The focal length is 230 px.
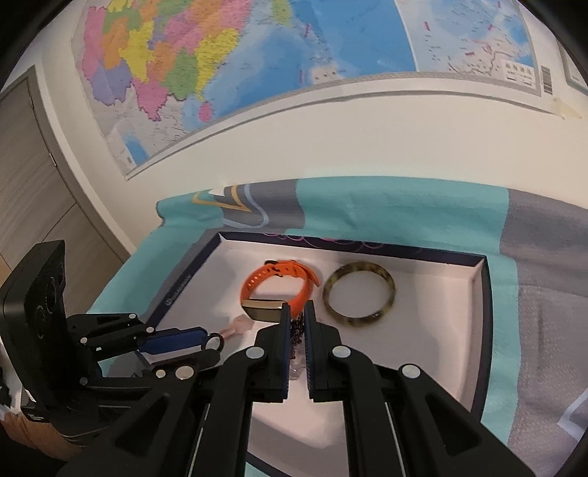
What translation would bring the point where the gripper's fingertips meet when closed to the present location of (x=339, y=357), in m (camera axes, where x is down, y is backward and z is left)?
(0.001, 0.054, -0.015)

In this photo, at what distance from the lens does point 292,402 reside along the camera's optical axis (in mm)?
138

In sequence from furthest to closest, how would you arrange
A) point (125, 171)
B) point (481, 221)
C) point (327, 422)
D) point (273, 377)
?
1. point (125, 171)
2. point (481, 221)
3. point (327, 422)
4. point (273, 377)

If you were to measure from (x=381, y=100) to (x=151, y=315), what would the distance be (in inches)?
13.05

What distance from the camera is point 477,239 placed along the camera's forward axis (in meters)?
0.186

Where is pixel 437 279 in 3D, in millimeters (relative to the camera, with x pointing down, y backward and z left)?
(22, -163, -121)

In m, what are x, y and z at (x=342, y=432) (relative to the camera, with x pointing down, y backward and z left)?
(0.118, -0.112, -0.031)

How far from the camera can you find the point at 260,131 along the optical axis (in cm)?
25.7

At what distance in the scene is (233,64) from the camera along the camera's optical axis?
0.628 feet

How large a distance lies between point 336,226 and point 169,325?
0.780 feet

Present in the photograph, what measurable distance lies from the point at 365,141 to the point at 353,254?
4.82 inches

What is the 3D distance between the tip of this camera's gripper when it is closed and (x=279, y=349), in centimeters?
4.9

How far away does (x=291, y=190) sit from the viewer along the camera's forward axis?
0.929 ft

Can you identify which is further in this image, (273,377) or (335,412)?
(335,412)

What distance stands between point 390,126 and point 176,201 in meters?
0.446

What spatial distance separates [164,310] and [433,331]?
268mm

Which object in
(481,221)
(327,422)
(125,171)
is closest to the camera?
(327,422)

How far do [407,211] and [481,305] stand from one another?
13.0 cm

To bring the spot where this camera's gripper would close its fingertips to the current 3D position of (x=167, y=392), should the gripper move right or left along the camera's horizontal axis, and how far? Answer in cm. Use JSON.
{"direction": "left", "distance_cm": 4.2}

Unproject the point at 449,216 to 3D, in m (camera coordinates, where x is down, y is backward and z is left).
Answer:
(-0.040, -0.195, -0.162)

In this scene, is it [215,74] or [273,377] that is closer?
[273,377]

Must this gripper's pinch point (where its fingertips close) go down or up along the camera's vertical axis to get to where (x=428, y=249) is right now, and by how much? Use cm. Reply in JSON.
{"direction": "up", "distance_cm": 4.0}

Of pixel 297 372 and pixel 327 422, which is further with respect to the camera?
pixel 297 372

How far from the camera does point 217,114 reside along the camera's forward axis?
26.0 cm

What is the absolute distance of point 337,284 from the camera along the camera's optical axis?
20.0cm

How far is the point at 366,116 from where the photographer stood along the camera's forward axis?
18.8 centimetres

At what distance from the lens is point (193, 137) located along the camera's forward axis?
0.310 m
